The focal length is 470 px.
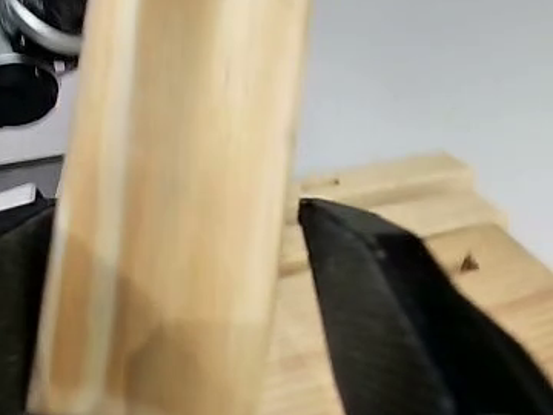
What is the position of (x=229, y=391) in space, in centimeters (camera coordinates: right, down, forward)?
(-0.8, 3.2, 8.3)

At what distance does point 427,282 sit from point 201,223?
38 mm

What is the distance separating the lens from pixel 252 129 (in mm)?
89

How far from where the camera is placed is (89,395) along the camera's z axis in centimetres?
7.8

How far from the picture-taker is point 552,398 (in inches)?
2.36

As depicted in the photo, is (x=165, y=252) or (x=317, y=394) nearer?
(x=165, y=252)

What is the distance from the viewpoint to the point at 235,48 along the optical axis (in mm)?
90

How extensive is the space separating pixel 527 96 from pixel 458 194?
0.182 meters

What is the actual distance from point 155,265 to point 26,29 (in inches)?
11.68

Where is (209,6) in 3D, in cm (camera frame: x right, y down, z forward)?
(-1.3, -3.9, 8.8)

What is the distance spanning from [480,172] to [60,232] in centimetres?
36.6

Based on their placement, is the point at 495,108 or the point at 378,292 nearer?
the point at 378,292

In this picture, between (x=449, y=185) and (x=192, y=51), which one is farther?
(x=449, y=185)

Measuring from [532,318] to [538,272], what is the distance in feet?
0.112

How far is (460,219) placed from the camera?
0.325m

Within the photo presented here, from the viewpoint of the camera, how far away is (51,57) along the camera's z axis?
1.041ft

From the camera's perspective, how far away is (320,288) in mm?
96

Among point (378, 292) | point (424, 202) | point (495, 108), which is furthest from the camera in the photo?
point (495, 108)

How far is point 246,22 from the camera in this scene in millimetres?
90

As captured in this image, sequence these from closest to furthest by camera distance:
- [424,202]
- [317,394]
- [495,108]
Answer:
[317,394] → [424,202] → [495,108]

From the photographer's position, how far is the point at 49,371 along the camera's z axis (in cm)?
7.7

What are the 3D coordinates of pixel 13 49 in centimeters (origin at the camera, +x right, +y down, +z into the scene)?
(-18.9, -11.4, 30.7)
